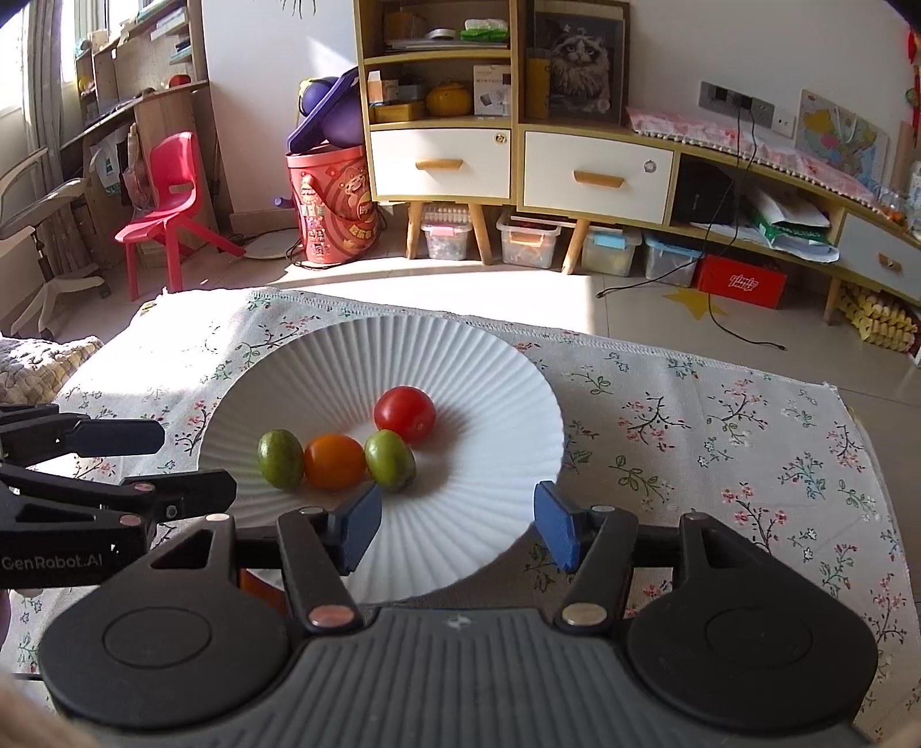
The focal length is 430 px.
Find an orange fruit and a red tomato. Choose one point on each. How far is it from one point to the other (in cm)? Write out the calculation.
Orange fruit: pixel (334, 461), depth ~ 23.0 cm
Red tomato: pixel (405, 415), depth ~ 25.1 cm
Difference across the image ~ 4.5 cm
Depth difference = 25.1 - 23.0 = 2.1 cm
Total distance = sqrt(difference across the image**2 + depth difference**2) = sqrt(4.5**2 + 2.1**2) = 5.0 cm
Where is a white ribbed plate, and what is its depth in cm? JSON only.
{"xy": [517, 374], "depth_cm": 26.7}
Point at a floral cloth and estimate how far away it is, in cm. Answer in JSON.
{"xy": [719, 438], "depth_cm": 27.4}
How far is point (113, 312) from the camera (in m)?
1.16
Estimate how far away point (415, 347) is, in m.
0.30
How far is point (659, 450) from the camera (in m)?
0.27
